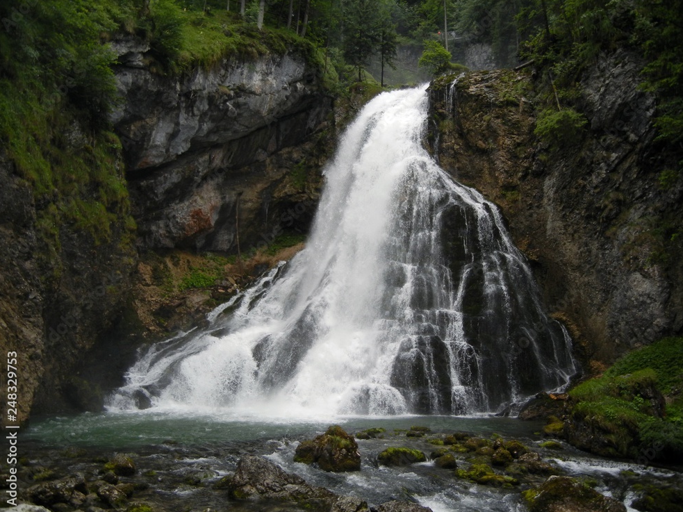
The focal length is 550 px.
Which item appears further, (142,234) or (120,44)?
(142,234)

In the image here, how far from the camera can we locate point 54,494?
8546 millimetres

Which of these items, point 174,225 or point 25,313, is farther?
point 174,225

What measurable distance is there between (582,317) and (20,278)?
18777 mm

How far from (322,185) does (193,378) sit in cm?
1385

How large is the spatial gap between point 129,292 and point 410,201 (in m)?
13.0

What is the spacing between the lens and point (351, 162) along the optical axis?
99.8ft

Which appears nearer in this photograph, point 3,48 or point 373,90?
point 3,48

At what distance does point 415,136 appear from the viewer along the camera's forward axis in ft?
96.2

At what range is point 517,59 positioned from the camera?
38093 mm

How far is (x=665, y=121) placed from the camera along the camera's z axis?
14849mm

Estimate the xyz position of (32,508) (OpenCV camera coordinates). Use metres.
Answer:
(-4.27, 3.48, 7.56)

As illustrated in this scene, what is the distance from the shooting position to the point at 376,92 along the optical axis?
113 feet

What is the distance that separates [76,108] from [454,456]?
16740 millimetres

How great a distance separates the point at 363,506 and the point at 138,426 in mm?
9149

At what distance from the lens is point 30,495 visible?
27.7 feet

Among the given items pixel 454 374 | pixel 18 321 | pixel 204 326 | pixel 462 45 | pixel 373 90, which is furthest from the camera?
pixel 462 45

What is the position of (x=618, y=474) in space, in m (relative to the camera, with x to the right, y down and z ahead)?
(5.54, 4.36, 10.89)

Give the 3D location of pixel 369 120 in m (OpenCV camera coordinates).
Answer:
(1.63, -7.93, 31.93)

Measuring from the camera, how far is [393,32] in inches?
1521

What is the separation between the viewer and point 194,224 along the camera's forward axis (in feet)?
87.7

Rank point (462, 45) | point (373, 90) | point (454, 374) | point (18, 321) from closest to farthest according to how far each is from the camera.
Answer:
point (18, 321)
point (454, 374)
point (373, 90)
point (462, 45)

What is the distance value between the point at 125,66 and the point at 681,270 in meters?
21.1
